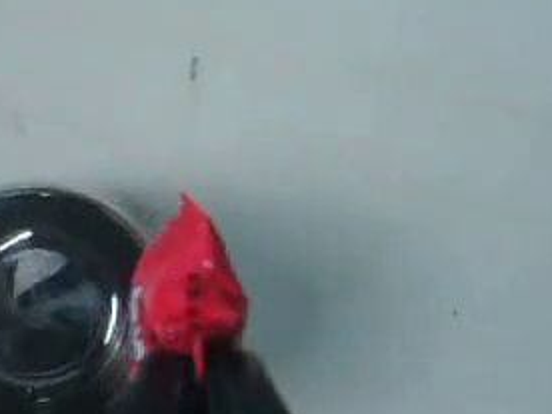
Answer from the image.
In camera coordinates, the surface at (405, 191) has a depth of 32.3 cm.
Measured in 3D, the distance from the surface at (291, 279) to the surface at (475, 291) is 6.1 cm.
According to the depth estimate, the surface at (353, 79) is 32.0 cm from the camera.
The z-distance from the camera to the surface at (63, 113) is 30.0 cm.
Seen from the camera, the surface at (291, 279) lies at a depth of 31.5 cm.
